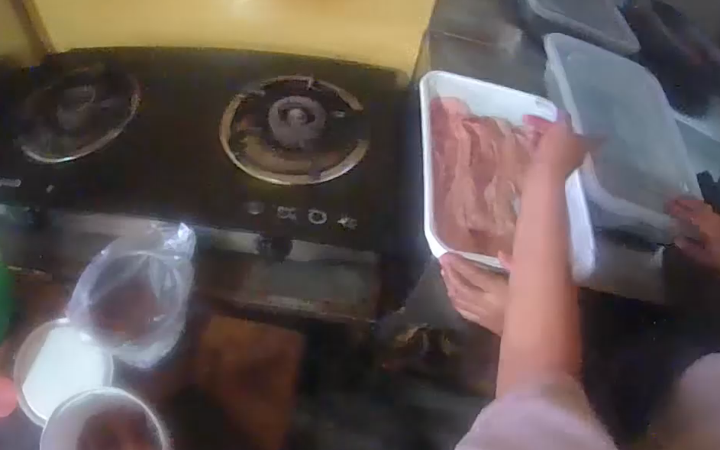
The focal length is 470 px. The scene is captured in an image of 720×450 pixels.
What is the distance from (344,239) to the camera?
704mm

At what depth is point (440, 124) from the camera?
2.209 ft

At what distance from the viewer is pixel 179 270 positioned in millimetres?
547

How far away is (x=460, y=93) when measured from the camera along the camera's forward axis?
657 mm

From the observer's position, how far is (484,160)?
64.0 cm

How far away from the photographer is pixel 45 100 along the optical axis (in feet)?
2.32

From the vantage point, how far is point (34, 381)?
0.55m

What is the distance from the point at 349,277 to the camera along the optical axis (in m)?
0.70

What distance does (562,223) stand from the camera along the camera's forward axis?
16.78 inches
